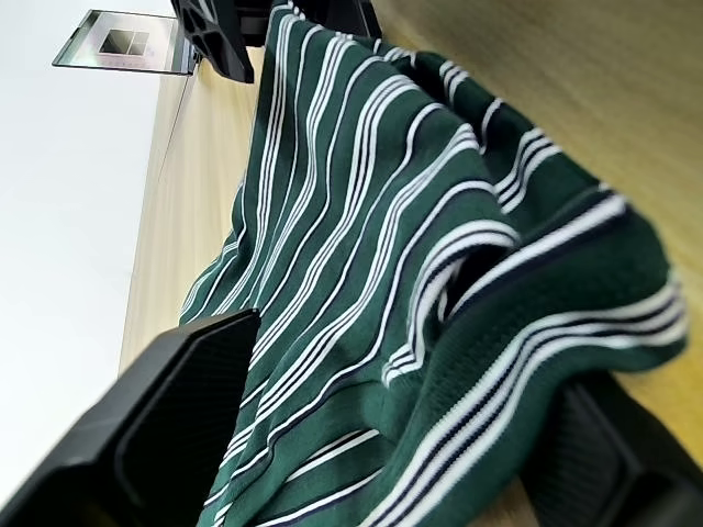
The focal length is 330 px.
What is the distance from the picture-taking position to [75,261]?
2.107 feet

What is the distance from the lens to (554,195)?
0.085 m

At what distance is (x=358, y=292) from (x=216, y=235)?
228 millimetres

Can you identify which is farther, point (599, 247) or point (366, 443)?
point (366, 443)

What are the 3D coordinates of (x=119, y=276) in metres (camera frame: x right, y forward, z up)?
(-0.480, 0.668, 0.017)

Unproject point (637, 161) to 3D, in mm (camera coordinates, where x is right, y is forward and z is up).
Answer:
(68, 80, 30)

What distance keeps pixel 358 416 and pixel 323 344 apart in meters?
0.039

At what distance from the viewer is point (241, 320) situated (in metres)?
0.082

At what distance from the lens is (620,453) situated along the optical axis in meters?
0.049

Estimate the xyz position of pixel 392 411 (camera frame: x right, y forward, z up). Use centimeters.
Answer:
(1.0, 10.0, -3.8)

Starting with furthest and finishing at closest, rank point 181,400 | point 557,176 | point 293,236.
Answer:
point 293,236 > point 557,176 > point 181,400

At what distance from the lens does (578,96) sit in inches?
3.66

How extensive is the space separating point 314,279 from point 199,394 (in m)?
0.107

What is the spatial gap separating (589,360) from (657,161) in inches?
2.09

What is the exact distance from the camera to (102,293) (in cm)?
64.9

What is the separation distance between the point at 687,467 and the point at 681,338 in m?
0.037

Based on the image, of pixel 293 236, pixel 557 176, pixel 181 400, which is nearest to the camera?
pixel 181 400

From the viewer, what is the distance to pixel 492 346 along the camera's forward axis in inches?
2.68

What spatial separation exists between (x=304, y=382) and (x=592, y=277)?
0.119m

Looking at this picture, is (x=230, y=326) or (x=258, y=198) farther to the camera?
(x=258, y=198)

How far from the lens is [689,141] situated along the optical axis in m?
0.074

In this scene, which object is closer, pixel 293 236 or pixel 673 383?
pixel 673 383

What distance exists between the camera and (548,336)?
6.6 centimetres
